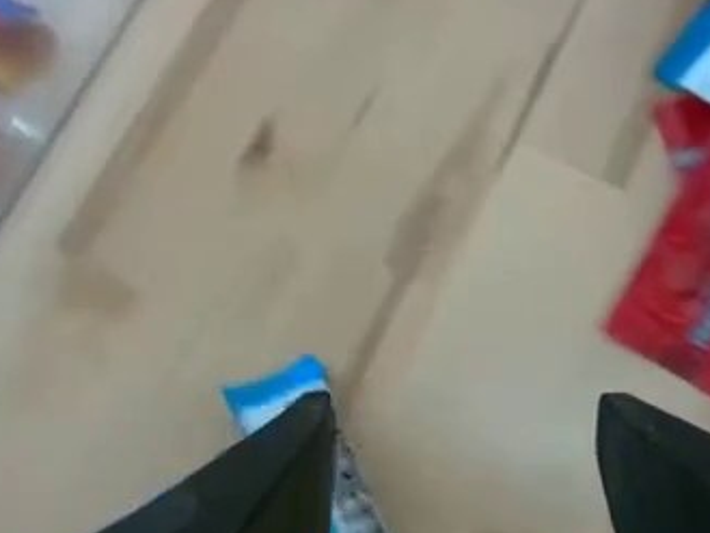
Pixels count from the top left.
1. Camera distance of the surface at x=449, y=102 (millimetres)? Leave out the unit.
263
2. Camera distance of the surface at x=61, y=72 (millimetres)? Leave out the unit.
277
3. Camera distance of the surface at x=342, y=3 (millimetres)? Leave out the unit.
277
4. Camera distance of the surface at x=357, y=85 (millimetres)? Leave out the unit.
267
5. Camera distance of the surface at x=117, y=413 (millimetres)? Leave out the unit.
241
6. Camera distance of the surface at x=370, y=413 (millimetres)? Leave out the unit.
234
7. How far away from the viewer does the surface at x=113, y=503 sit (millimetres)? Leave out the unit.
233
